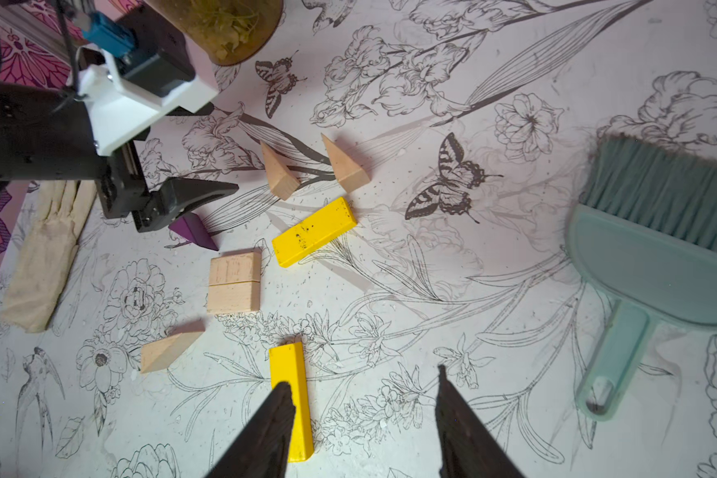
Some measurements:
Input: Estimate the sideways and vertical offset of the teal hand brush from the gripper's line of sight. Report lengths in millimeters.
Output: right 214mm / up 1mm
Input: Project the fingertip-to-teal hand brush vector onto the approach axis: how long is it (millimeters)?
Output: 116mm
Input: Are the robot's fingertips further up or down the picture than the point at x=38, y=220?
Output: down
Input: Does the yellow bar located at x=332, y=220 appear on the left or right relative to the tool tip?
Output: left
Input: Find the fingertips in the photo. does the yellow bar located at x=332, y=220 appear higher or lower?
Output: higher
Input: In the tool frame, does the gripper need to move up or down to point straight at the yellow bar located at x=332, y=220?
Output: down
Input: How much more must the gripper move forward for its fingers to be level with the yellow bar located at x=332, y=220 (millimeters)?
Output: 196mm
